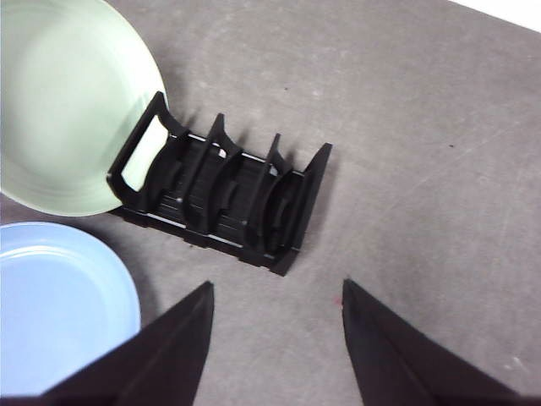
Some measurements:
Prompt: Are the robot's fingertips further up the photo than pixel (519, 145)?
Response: No.

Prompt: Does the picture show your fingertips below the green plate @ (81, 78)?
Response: Yes.

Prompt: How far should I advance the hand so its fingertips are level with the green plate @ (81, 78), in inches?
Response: 10.9 inches forward.

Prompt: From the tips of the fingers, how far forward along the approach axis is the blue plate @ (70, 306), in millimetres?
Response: About 178 millimetres, forward only.

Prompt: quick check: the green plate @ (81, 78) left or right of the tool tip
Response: Left.

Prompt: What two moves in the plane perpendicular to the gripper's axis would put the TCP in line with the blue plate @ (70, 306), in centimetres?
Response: The gripper should go 18.3 centimetres left and 13.6 centimetres down.

